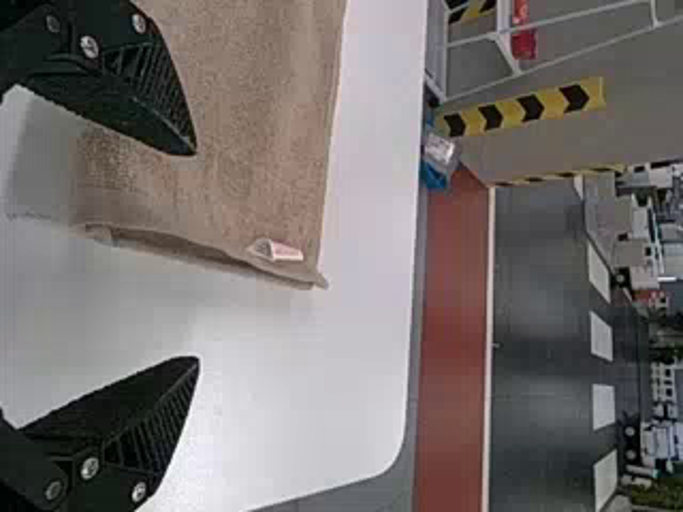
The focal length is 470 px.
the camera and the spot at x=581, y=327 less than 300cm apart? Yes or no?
No.
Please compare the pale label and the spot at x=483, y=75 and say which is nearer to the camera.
The pale label.
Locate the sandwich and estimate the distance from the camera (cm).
Not visible.
